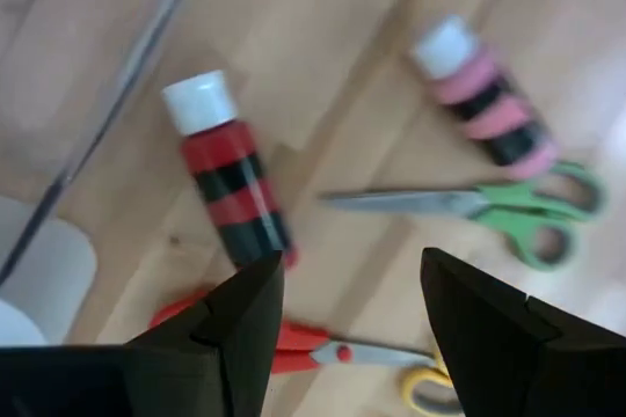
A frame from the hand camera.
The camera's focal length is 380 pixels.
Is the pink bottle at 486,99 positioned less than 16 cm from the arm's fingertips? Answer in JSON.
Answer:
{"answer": true}
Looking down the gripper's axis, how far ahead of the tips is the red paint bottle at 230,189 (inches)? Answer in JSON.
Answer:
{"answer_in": 2.6}
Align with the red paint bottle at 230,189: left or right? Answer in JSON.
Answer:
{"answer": "left"}
